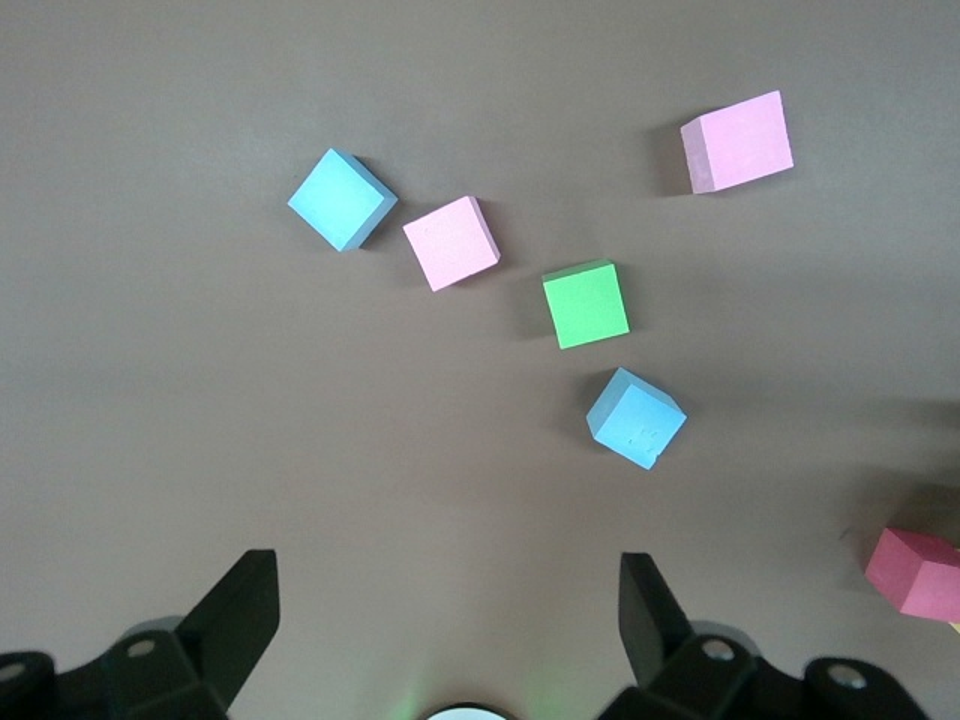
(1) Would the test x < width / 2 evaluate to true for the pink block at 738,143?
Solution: no
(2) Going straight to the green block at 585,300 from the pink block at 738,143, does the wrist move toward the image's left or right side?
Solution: left
